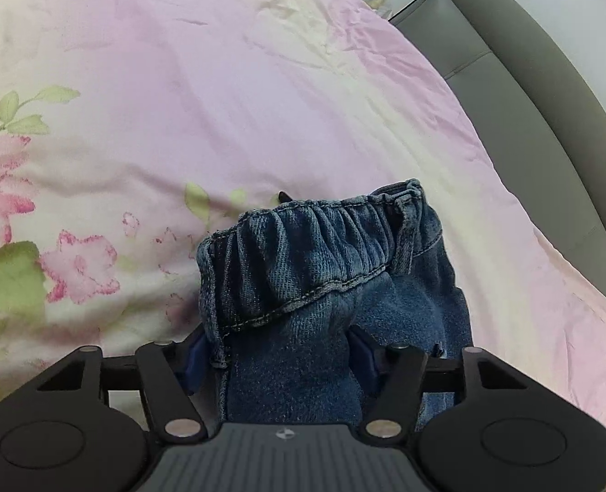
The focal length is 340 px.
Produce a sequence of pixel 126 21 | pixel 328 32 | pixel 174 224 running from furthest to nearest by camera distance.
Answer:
pixel 328 32 → pixel 126 21 → pixel 174 224

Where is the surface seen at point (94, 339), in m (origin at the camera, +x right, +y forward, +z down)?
(-0.079, 0.107, 0.036)

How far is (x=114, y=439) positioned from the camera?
0.05 meters

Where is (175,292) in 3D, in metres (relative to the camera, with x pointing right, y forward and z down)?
(-0.056, 0.140, 0.020)

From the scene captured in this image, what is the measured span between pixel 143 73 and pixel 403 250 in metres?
0.20

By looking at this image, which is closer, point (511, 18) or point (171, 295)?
point (171, 295)

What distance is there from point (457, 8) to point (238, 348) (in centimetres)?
124.3

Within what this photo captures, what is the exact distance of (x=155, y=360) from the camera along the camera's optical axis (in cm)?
8.4

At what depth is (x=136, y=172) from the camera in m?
0.15

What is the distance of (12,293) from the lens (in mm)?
89

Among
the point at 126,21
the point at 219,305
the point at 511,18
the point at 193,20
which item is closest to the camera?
the point at 219,305

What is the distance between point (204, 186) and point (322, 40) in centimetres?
38.7

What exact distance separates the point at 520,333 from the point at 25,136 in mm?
603

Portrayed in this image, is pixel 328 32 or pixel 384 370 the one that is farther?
pixel 328 32

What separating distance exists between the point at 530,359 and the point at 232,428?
55.4cm

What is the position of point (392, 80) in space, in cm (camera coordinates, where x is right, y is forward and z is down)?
(16.4, 53.9, -29.6)

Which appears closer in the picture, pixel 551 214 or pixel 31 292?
pixel 31 292

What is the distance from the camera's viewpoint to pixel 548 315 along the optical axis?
59.5 centimetres

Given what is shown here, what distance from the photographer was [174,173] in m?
0.17

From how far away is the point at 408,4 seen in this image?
979 mm

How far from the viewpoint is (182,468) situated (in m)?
0.05

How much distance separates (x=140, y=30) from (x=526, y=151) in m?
1.03

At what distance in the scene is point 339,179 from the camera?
272 millimetres
